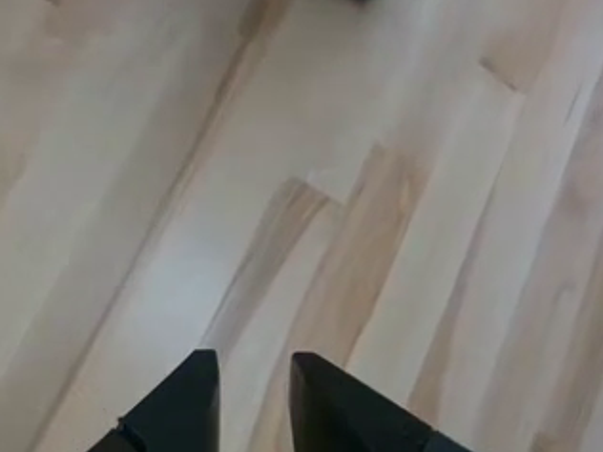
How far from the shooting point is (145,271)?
33.6cm

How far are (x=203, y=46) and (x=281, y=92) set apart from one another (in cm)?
5.6

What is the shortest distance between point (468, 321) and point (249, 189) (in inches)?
6.43

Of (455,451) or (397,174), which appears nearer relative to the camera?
(455,451)

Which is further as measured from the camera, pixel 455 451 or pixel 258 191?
pixel 258 191

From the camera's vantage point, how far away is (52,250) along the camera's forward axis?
0.319 meters

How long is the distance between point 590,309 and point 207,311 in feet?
0.873

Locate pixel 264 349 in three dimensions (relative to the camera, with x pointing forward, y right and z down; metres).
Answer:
(0.354, -0.022, 0.072)

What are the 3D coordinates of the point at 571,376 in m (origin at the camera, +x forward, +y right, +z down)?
(0.430, 0.174, 0.100)

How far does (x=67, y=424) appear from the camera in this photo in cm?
30.3

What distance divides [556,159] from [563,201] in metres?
0.030

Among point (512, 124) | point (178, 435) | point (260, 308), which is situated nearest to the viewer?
point (178, 435)

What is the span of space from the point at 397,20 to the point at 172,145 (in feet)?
0.602

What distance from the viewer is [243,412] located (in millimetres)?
341

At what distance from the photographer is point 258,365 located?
350mm

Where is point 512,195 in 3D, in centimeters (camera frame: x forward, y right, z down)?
(44.4, 13.8, -1.9)

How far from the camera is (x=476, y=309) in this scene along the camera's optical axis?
41.4cm

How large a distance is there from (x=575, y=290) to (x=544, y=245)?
0.122 feet

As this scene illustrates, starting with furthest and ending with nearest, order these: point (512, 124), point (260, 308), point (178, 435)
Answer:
point (512, 124) > point (260, 308) > point (178, 435)

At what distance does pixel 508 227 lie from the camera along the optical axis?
43.7 cm

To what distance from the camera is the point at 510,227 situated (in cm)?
43.8

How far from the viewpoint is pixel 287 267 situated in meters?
0.370

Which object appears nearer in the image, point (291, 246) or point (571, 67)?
point (291, 246)
